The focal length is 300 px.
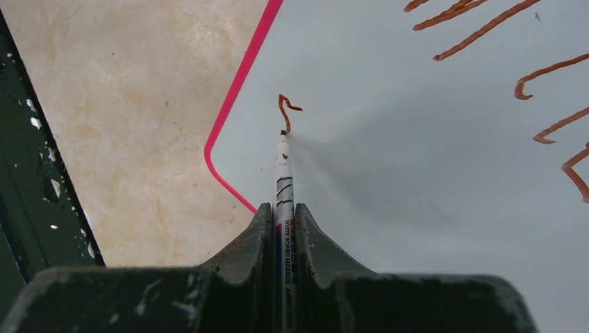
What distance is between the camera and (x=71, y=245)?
0.891 feet

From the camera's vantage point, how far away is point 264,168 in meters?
0.214

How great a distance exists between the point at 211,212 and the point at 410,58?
0.214 metres

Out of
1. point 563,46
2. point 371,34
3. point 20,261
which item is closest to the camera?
point 563,46

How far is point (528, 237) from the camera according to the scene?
143 millimetres

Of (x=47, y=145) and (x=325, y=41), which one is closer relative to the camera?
(x=325, y=41)

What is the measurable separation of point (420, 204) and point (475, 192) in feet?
0.093

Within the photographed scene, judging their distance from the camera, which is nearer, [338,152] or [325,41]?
[325,41]

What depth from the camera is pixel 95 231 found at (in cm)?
27.3

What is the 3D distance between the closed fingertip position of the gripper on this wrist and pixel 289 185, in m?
0.013

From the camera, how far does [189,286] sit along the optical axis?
33 mm

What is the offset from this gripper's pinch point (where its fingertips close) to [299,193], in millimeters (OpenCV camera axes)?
(7, -3, 61)

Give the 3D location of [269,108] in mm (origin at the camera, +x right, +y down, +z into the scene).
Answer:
(-15, -36, 179)

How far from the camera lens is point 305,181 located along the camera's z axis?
0.199m

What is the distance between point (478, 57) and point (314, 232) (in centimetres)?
8.9

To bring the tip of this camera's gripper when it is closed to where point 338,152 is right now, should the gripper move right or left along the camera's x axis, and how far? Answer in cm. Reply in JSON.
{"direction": "right", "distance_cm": 2.9}

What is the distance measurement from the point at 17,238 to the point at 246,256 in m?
0.306

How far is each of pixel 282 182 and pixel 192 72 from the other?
17.8 cm

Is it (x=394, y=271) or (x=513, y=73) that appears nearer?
(x=513, y=73)

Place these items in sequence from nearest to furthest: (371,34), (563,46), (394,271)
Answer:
(563,46)
(371,34)
(394,271)

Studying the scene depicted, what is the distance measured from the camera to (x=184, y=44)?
270 mm

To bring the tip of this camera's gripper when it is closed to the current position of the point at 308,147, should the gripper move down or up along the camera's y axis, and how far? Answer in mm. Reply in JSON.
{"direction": "up", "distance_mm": 33}

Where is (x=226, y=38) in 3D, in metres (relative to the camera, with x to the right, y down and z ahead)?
(-0.062, -0.118, 0.270)

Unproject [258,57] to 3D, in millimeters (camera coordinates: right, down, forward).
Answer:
(-20, -60, 162)

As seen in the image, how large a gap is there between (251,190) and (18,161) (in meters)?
0.219

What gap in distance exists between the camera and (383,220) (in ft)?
0.606

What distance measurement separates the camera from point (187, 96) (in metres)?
0.271
